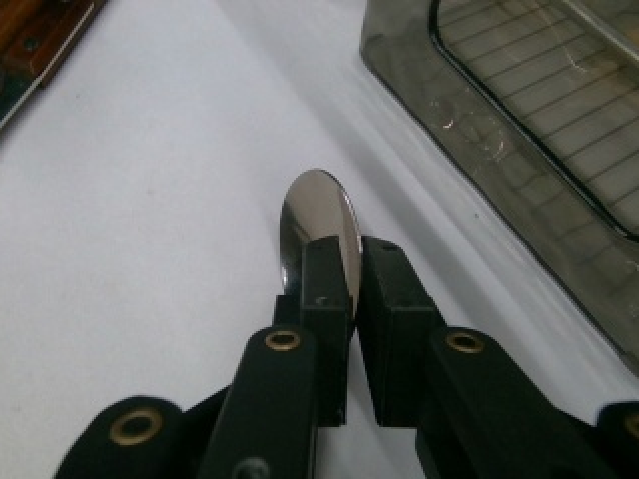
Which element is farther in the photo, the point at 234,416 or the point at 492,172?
the point at 492,172

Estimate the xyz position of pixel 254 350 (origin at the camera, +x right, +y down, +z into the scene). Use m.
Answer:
(-0.010, 0.017, 0.065)

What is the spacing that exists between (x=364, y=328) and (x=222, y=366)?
0.157ft

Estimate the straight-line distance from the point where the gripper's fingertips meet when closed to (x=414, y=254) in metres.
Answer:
0.030

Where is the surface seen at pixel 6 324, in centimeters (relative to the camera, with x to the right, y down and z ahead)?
(-8.6, 2.3, 11.6)

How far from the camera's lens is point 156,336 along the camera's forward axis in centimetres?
11.7

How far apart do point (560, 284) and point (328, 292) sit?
0.087 m

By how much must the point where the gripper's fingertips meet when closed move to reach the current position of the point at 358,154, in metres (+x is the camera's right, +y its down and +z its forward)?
(0.008, -0.035, 0.034)

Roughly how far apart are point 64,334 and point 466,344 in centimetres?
10.4

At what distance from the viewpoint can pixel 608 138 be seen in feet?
0.508

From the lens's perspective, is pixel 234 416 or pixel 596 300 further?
pixel 596 300

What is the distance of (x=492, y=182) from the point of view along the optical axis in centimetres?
13.3

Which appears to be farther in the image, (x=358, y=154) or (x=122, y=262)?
(x=358, y=154)

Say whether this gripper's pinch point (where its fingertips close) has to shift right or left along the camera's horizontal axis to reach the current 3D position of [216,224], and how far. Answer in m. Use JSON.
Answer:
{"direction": "left", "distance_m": 0.037}

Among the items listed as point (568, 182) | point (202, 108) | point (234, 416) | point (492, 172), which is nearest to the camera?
point (234, 416)

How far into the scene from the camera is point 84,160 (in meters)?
0.140

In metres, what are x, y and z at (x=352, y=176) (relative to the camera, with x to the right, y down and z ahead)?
(0.011, -0.021, 0.143)

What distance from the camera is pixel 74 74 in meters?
0.156

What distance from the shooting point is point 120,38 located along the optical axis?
165 mm

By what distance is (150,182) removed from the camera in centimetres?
13.8

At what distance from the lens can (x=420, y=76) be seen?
0.140 meters

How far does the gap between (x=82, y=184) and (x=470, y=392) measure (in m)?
0.129

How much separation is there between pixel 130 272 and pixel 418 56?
109mm

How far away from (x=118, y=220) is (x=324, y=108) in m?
0.079

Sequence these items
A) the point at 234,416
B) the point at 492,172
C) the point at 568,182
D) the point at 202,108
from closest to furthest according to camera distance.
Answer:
the point at 234,416 → the point at 568,182 → the point at 492,172 → the point at 202,108

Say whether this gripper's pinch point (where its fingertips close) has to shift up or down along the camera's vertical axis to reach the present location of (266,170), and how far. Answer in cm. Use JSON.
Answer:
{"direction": "up", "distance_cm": 2.9}

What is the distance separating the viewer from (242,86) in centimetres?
15.7
